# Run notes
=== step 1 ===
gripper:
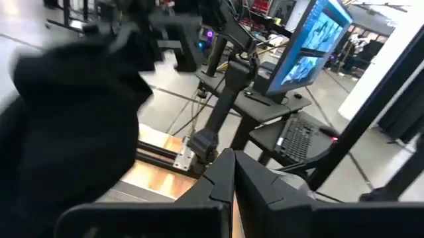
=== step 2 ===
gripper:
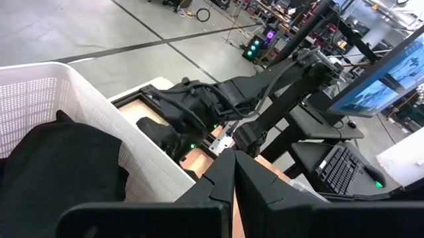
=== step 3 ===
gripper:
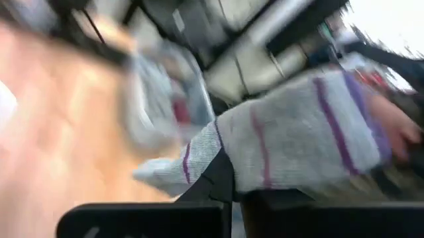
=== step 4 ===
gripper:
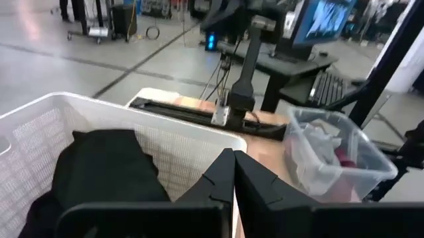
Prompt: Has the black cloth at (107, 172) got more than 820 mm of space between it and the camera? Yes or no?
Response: no

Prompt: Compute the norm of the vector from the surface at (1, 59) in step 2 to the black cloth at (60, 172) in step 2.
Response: The surface at (1, 59) in step 2 and the black cloth at (60, 172) in step 2 are 1849 mm apart.

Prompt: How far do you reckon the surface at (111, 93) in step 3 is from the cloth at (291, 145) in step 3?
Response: Measured in 3D, the distance from the surface at (111, 93) in step 3 to the cloth at (291, 145) in step 3 is 566 mm.

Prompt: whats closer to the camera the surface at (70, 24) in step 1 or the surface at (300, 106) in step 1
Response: Out of the surface at (70, 24) in step 1 and the surface at (300, 106) in step 1, closest to the camera is the surface at (300, 106) in step 1.

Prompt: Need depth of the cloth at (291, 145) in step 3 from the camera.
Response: The image puts the cloth at (291, 145) in step 3 at a depth of 82 mm.

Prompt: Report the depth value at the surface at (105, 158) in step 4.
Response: Relative to the camera, the surface at (105, 158) in step 4 sits at a depth of 404 mm.

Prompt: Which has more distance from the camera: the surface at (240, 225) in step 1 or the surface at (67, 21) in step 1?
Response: Out of the surface at (67, 21) in step 1 and the surface at (240, 225) in step 1, the one further from the camera is the surface at (67, 21) in step 1.

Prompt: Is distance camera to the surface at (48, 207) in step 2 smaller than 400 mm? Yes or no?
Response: yes

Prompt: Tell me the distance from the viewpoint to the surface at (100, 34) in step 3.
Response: The distance from the camera to the surface at (100, 34) in step 3 is 629 mm.

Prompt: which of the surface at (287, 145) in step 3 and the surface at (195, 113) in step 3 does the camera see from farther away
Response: When the surface at (287, 145) in step 3 and the surface at (195, 113) in step 3 are compared by camera distance, the farther is the surface at (195, 113) in step 3.

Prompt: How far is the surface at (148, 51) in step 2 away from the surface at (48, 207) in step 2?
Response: From the surface at (148, 51) in step 2 to the surface at (48, 207) in step 2 it is 2571 mm.

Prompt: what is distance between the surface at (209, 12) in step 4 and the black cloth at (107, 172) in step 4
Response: The distance separating the surface at (209, 12) in step 4 and the black cloth at (107, 172) in step 4 is roughly 338 mm.

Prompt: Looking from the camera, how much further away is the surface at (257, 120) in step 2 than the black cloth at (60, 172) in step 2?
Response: The difference in camera distance, the surface at (257, 120) in step 2 minus the black cloth at (60, 172) in step 2, is 290 mm.

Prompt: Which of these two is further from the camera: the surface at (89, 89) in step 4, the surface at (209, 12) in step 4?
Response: For the surface at (89, 89) in step 4 versus the surface at (209, 12) in step 4, the deeper object is the surface at (89, 89) in step 4.

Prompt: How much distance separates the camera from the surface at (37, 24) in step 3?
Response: The surface at (37, 24) in step 3 lies at roughly 496 mm from the camera.

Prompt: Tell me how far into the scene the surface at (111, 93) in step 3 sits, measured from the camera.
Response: The image puts the surface at (111, 93) in step 3 at a depth of 556 mm.

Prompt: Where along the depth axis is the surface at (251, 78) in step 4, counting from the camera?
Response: Seen from the camera, the surface at (251, 78) in step 4 lies at a depth of 688 mm.

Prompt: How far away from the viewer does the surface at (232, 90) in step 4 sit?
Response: In camera coordinates, the surface at (232, 90) in step 4 has a depth of 681 mm.

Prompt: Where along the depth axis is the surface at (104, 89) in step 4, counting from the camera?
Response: In camera coordinates, the surface at (104, 89) in step 4 has a depth of 2517 mm.

